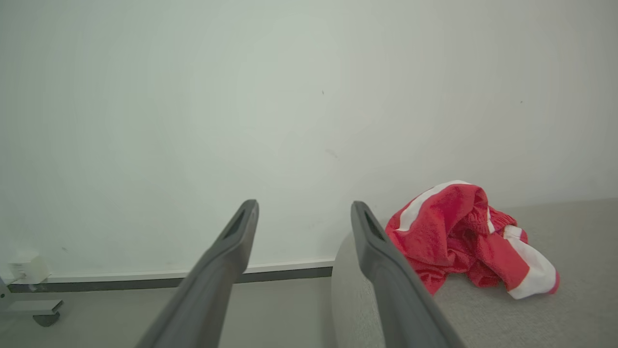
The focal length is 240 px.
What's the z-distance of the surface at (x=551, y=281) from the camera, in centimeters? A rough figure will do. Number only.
24
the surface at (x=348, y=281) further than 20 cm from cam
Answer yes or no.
yes
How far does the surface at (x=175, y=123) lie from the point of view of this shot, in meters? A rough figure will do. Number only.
0.61
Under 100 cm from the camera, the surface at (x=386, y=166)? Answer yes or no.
yes
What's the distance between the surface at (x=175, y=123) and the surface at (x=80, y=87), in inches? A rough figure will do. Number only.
10
